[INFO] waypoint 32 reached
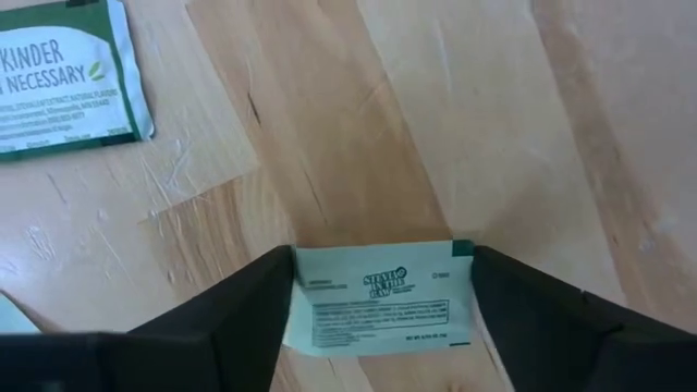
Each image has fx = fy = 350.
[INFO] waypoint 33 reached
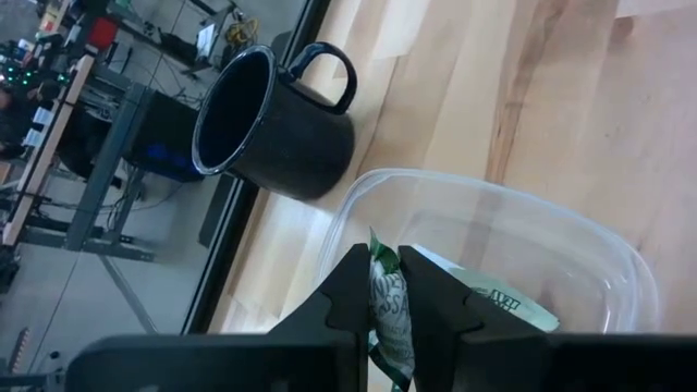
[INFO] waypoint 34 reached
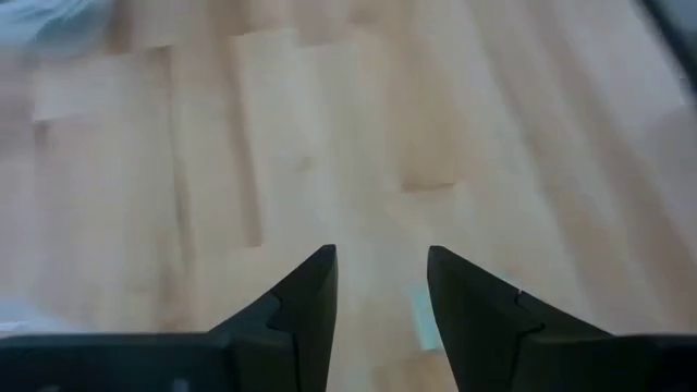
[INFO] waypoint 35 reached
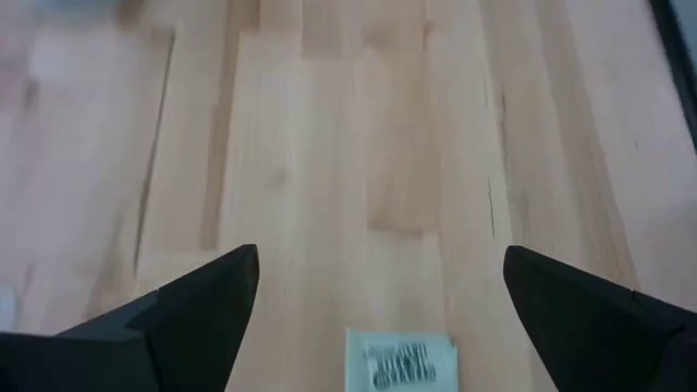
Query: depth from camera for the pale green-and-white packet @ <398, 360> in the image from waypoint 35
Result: 19.4cm
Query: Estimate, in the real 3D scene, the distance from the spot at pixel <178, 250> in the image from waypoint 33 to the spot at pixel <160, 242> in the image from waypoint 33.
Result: 29.6cm
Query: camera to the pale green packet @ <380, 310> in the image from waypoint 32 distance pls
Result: 8.8cm
